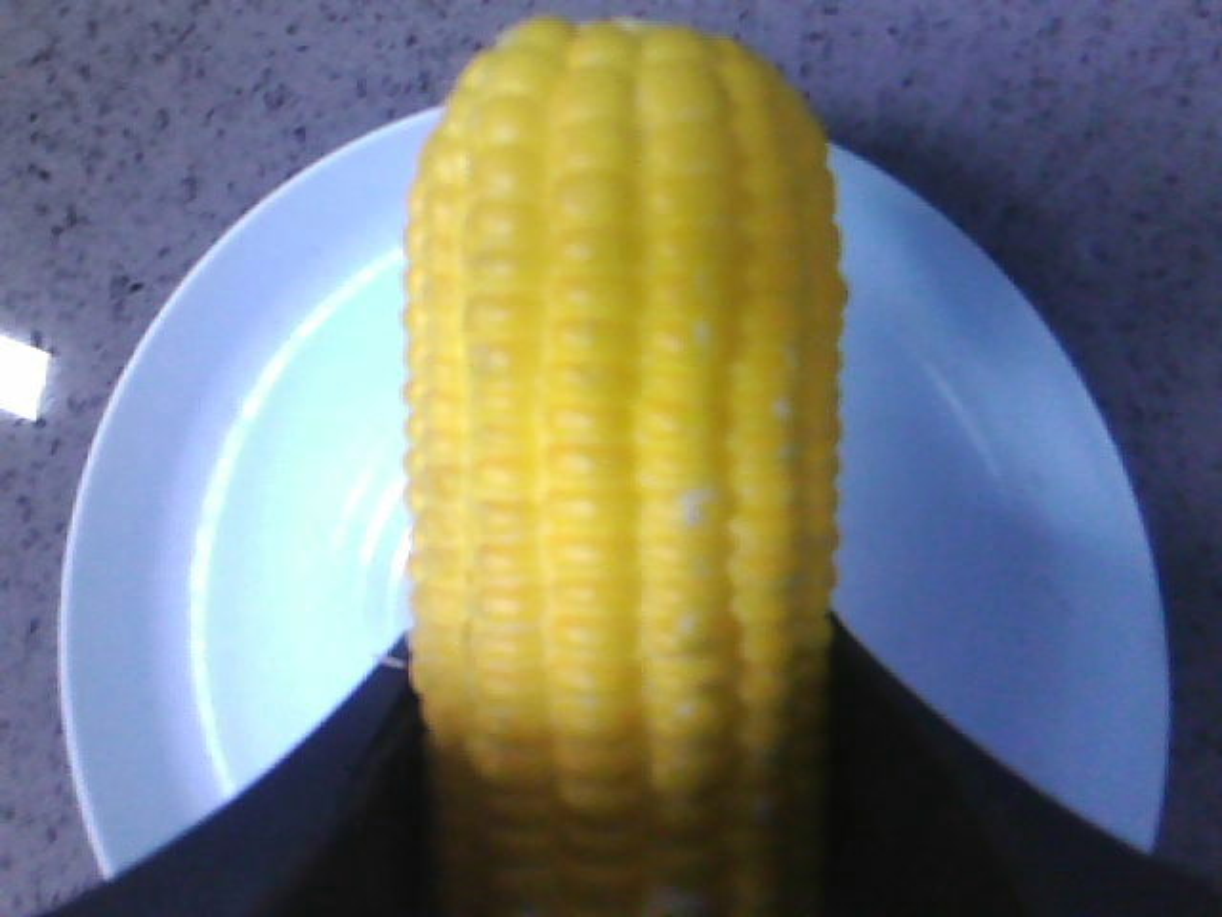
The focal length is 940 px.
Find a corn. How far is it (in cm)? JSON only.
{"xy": [623, 478], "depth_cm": 8.2}
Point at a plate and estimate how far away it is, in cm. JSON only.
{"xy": [210, 574], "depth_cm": 18.6}
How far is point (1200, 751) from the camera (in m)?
0.154
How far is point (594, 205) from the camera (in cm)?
8.2
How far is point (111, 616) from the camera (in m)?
0.178
